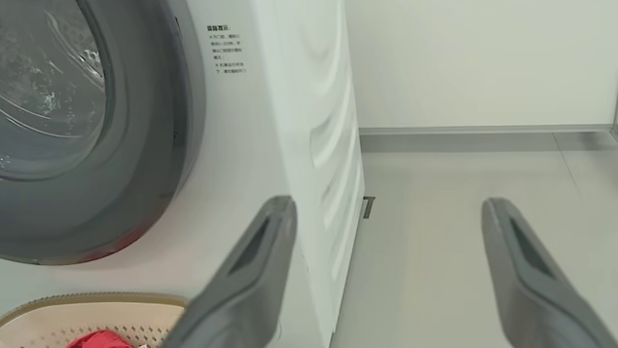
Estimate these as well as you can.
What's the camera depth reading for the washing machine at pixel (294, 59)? Around 54.1 centimetres
